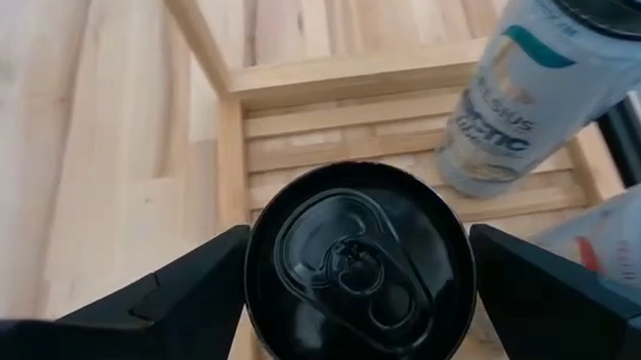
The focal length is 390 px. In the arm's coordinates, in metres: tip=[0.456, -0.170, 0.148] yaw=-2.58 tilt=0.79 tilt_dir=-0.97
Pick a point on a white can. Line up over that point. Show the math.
White can: at (536, 74)
Spot straight below the gripper: (365, 238)
Error right in the picture ≈ 0.065 m
Error up in the picture ≈ 0.064 m
Picture right, in the arm's axes = (cos(yaw), sin(yaw)) = (cos(-2.58), sin(-2.58)) = (-0.846, -0.533)
Picture up, in the arm's axes = (-sin(yaw), cos(yaw)) = (0.533, -0.846)
Move = error right · picture right + error up · picture up = 0.065 · (-0.846, -0.533) + 0.064 · (0.533, -0.846) = (-0.021, -0.089) m
New position = tip + move = (0.456, -0.170) + (-0.021, -0.089) = (0.435, -0.259) m
Distance to move = √((-0.021)² + (-0.089)²) = 0.091 m
Lined up already (within 0.02 m)? 0.091 ≥ 0.02, so no
